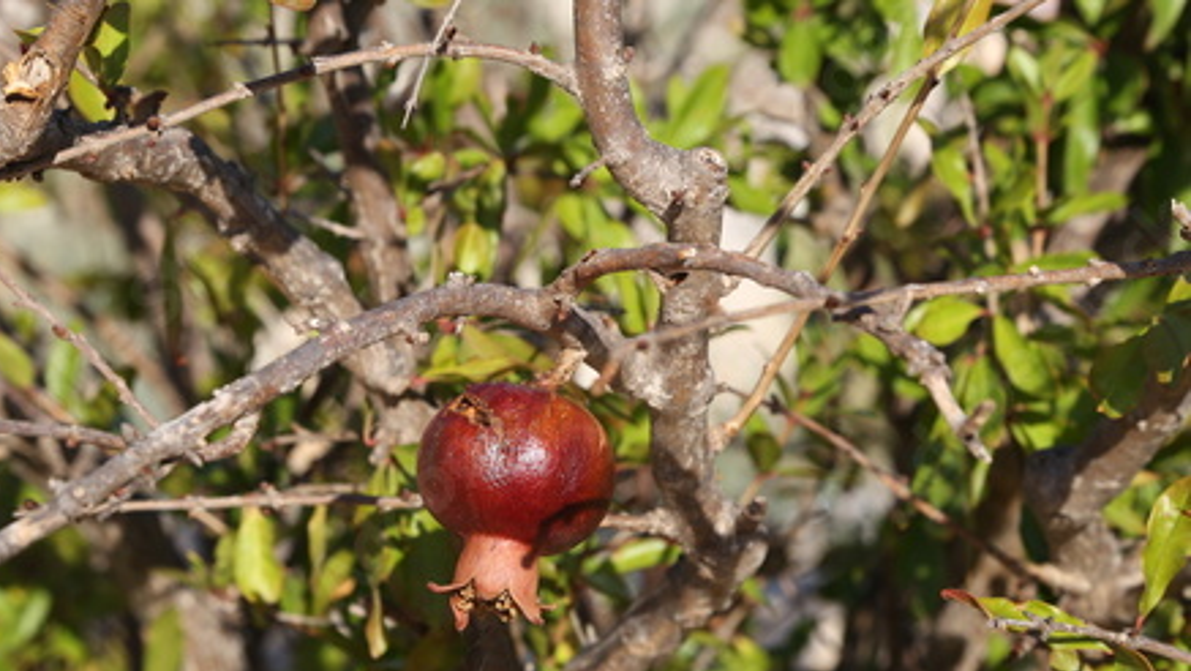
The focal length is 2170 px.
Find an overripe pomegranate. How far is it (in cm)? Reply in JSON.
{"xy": [511, 489], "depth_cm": 59.4}
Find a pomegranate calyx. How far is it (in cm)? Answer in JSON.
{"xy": [494, 579], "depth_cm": 61.8}
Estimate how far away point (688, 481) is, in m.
0.674
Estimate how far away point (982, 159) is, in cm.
93.4
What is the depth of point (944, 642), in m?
1.049
